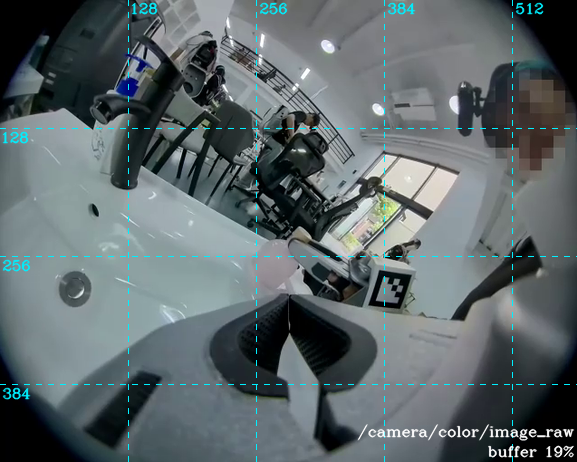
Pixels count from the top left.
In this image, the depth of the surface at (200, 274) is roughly 6.2 in.
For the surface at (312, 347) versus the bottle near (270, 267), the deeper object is the bottle near (270, 267).
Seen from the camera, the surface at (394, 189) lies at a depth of 154.9 in.
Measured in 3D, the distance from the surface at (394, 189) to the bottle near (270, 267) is 214.7 in.
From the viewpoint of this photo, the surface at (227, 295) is 6.4 in away.
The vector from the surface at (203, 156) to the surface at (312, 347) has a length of 35.7 in.
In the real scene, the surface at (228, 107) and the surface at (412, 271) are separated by 53.4 in, point to point.
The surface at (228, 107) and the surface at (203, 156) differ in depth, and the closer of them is the surface at (203, 156).
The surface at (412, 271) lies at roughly 5.4 in from the camera.
